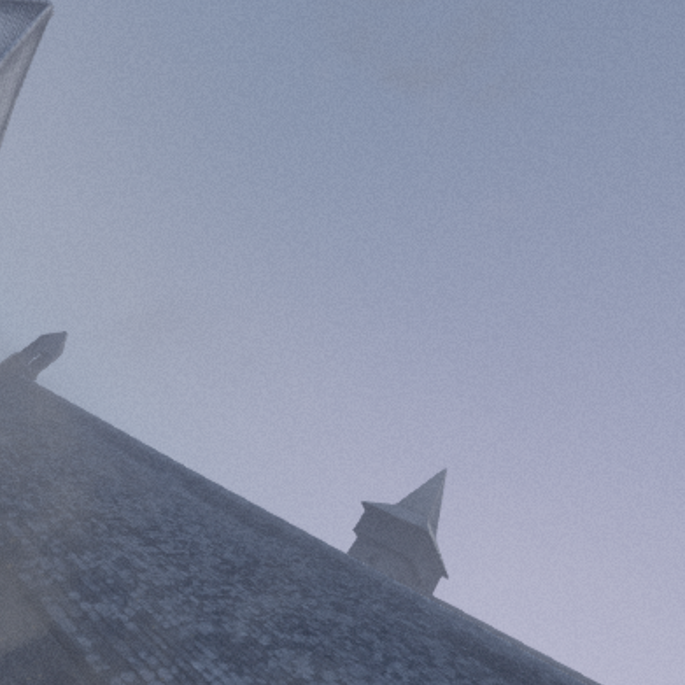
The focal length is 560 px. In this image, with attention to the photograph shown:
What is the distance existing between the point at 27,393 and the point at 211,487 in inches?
658

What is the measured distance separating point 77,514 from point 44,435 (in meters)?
9.27

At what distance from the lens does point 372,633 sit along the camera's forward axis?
49.6 ft

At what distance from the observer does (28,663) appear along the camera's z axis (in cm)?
1256

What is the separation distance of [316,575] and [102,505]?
25.4 ft

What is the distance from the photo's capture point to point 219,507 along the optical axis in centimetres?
2203

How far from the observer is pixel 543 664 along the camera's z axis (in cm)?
1526

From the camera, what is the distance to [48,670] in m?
12.3

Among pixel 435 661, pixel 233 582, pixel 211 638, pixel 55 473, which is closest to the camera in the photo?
pixel 211 638

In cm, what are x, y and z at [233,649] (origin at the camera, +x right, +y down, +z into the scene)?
(-243, 658, 1327)

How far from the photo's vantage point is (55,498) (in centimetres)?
1941

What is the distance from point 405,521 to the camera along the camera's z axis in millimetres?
32084

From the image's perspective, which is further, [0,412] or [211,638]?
[0,412]

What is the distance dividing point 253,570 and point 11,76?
14692 millimetres

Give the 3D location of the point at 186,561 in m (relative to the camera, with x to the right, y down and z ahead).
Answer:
(-4.50, 6.08, 16.83)

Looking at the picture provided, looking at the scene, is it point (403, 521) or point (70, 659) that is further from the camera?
point (403, 521)

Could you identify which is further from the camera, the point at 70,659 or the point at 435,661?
the point at 435,661

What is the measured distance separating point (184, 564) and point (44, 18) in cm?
1521

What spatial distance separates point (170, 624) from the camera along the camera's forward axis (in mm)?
13671

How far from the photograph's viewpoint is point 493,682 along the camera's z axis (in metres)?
14.1

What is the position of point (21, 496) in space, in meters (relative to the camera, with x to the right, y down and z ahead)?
(-10.63, 4.94, 18.94)

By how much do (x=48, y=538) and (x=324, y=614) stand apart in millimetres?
8040

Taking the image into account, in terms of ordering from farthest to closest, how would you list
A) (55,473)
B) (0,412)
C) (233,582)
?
(0,412)
(55,473)
(233,582)
